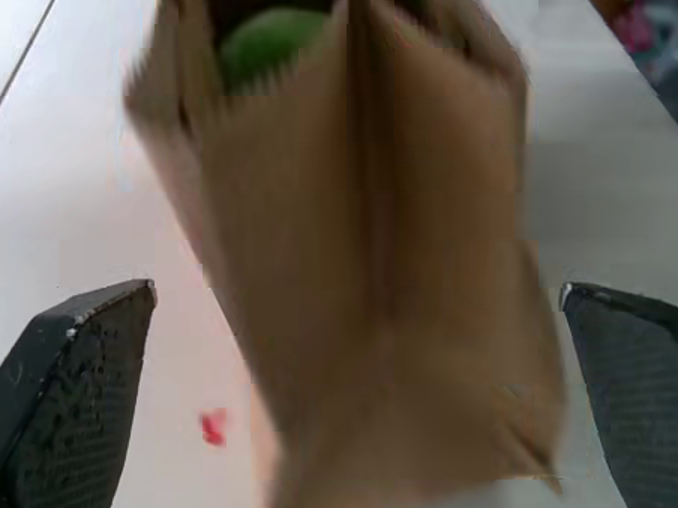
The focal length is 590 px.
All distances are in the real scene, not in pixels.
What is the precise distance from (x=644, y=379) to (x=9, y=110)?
326 mm

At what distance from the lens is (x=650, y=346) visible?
7.9cm

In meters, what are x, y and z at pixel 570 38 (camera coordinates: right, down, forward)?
(0.148, -0.139, 0.391)

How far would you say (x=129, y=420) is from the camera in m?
0.087

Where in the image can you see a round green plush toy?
(269, 42)

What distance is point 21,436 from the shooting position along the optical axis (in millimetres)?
57

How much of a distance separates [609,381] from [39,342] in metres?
0.079

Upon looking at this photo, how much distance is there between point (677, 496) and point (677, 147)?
0.296 meters

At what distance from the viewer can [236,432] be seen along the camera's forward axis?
0.613ft

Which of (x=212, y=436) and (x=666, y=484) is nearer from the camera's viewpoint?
(x=666, y=484)

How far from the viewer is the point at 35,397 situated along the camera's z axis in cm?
6.0

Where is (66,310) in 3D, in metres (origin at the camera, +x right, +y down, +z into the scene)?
(-0.036, 0.007, 0.075)

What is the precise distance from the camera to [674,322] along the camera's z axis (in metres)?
0.077

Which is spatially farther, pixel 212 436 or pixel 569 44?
pixel 569 44

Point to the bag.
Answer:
(387, 233)

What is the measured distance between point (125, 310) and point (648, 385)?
0.073 metres

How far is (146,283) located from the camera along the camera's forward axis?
9.5 centimetres

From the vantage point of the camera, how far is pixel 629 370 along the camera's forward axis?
8.4cm

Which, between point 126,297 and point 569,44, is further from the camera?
point 569,44
